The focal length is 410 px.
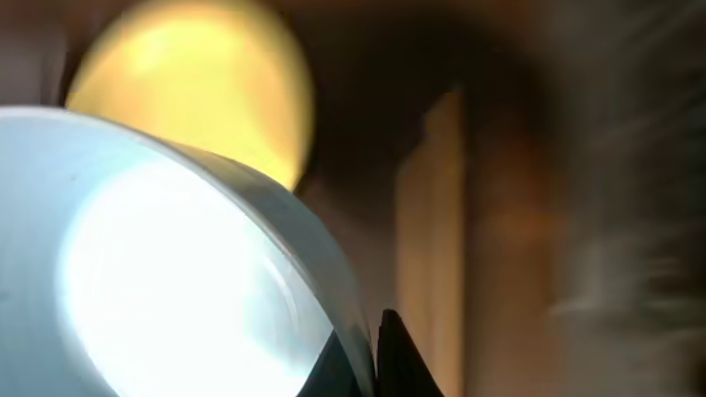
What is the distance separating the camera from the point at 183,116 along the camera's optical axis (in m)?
0.295

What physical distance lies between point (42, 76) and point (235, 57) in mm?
180

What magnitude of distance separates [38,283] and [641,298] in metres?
0.280

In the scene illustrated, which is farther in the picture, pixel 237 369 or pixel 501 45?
pixel 501 45

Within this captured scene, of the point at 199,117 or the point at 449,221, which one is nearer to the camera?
the point at 449,221

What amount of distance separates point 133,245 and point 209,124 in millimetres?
179

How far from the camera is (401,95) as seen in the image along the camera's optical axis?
275 mm

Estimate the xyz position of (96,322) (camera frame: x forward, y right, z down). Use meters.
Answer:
(0.133, -0.082, 0.040)

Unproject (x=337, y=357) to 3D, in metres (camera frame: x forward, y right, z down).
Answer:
(0.072, -0.003, 0.028)

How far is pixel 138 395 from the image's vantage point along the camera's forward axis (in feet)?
0.440

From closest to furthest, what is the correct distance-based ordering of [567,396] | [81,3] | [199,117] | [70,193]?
[70,193] < [567,396] < [199,117] < [81,3]

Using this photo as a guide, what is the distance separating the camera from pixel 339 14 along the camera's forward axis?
29.3 centimetres

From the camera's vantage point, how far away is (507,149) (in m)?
0.256

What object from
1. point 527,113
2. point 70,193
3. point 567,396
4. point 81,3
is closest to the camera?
point 70,193

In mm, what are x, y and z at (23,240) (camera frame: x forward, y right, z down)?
(121, -96, 12)

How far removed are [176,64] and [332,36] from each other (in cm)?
11.2

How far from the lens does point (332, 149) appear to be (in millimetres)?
279

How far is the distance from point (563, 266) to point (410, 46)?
17.2 centimetres

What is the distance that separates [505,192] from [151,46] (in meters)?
0.264

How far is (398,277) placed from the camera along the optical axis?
0.848 feet

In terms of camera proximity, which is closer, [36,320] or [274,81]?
[36,320]

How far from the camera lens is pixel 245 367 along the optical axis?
0.423 feet

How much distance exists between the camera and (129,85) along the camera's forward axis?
0.298 m
